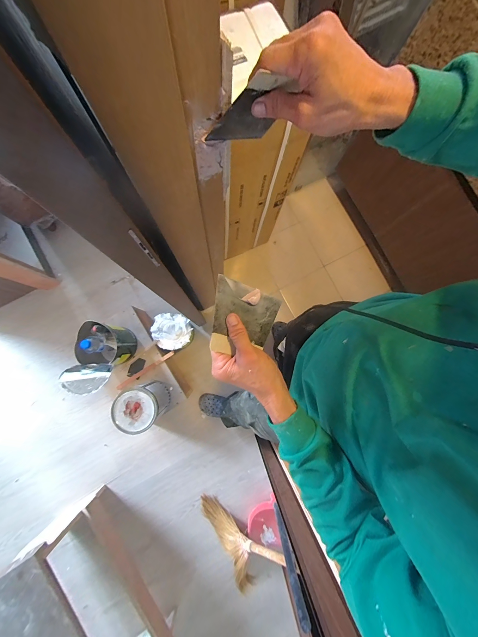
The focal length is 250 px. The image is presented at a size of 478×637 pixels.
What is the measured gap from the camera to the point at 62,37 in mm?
161

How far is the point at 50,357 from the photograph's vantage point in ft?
4.403

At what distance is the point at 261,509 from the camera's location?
4.037ft

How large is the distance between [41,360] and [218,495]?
1195mm

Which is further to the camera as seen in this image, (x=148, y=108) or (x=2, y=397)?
(x=2, y=397)

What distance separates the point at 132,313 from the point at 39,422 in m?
0.826

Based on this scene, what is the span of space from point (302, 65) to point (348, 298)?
1401mm

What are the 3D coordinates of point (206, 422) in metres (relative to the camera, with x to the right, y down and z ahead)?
(-0.177, 0.567, 1.342)

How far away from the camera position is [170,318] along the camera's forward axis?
1.131 metres

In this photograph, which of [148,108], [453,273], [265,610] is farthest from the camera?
[265,610]

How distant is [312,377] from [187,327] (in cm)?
81.2

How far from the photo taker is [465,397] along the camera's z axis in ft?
0.760

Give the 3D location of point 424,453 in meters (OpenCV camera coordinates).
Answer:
(0.172, 0.126, 0.229)

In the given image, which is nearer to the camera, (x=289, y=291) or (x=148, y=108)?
(x=148, y=108)

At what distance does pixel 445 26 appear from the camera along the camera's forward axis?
74.5cm

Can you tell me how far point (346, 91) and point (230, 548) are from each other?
168.1 cm

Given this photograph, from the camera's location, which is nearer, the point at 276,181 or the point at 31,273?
the point at 276,181

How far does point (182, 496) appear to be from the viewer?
130.7cm

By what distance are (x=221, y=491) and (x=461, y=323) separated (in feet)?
4.604

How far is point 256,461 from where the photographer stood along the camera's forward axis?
1.309 metres

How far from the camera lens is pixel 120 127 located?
23.1 centimetres

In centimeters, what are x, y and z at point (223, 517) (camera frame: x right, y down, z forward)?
(-8.0, 100.8, 125.6)

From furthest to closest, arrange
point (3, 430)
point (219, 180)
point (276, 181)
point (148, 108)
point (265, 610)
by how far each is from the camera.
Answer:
point (3, 430), point (265, 610), point (276, 181), point (219, 180), point (148, 108)
